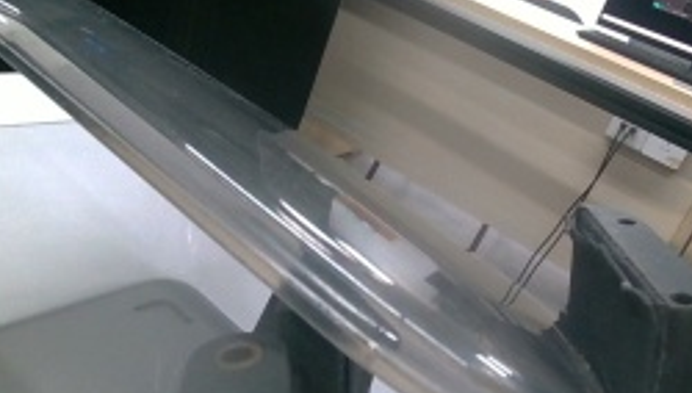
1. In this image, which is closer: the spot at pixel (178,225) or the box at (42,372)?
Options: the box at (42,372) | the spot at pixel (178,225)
the box at (42,372)
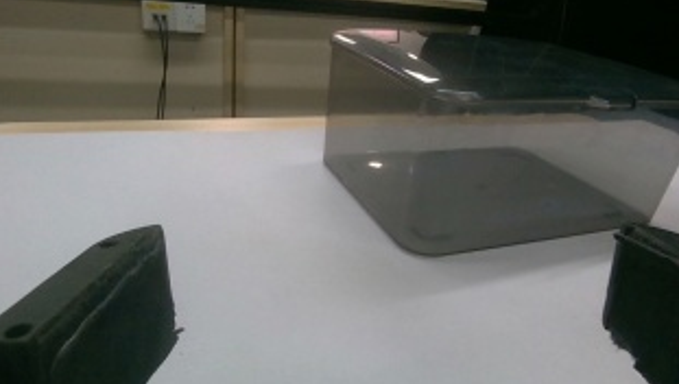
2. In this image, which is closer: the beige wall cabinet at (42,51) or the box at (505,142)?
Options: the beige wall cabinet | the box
the box
